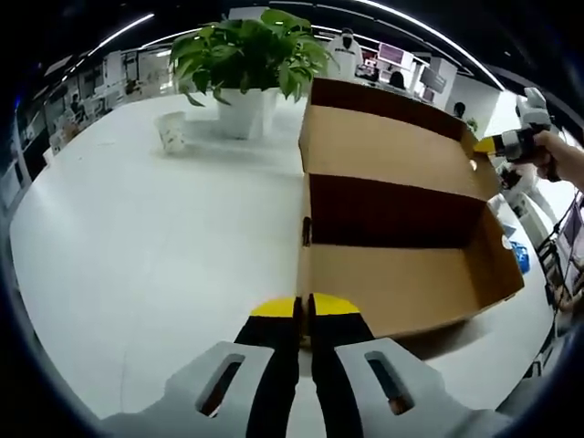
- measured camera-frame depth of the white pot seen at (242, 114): 38 centimetres
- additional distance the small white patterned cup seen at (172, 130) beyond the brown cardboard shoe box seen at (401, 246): 8 centimetres
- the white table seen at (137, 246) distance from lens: 19 centimetres
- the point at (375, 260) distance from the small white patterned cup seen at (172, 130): 44 centimetres
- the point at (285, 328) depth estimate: 8 centimetres
